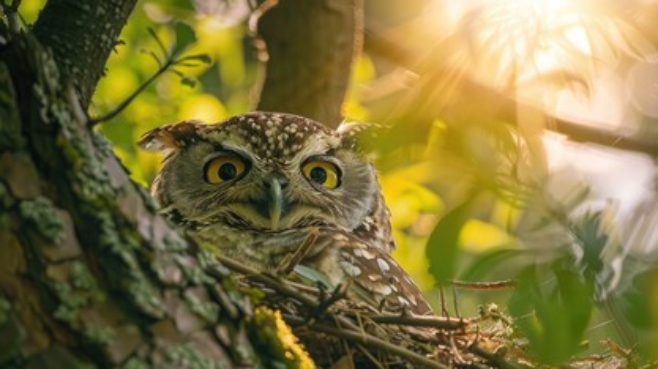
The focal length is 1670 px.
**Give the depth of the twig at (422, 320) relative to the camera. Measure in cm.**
73.0 cm

